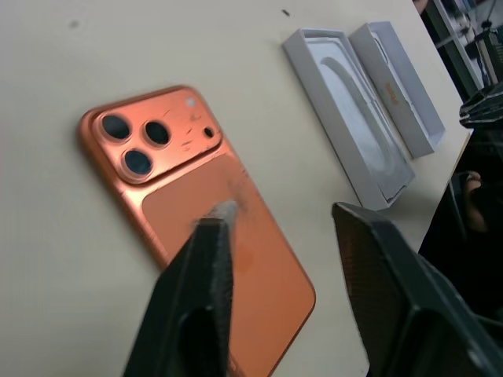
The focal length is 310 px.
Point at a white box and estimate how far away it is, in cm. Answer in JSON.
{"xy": [322, 55], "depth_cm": 31.2}
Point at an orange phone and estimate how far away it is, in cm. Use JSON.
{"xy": [161, 151], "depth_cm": 16.1}
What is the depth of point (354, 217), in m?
0.082
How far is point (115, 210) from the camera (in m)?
0.150
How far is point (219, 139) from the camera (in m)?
0.189
